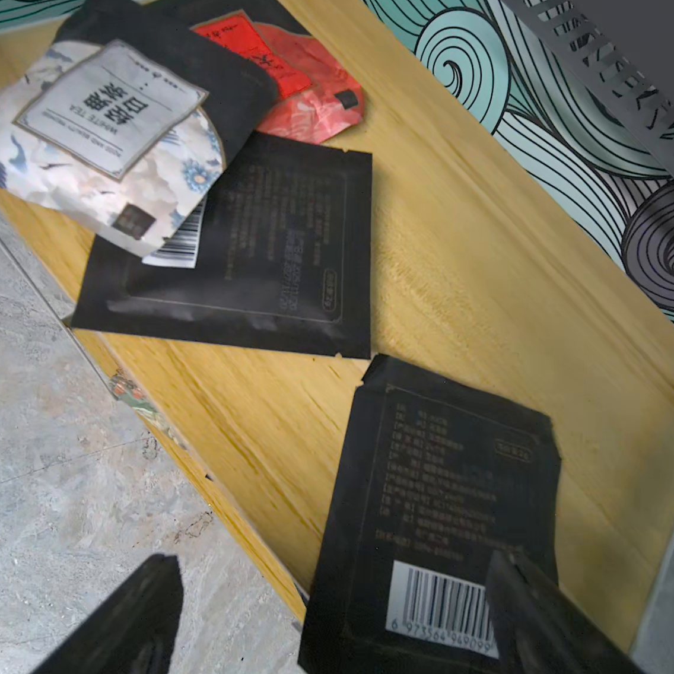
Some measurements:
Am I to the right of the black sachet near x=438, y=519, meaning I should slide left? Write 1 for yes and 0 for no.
0

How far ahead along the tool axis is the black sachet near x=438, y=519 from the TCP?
28 mm.

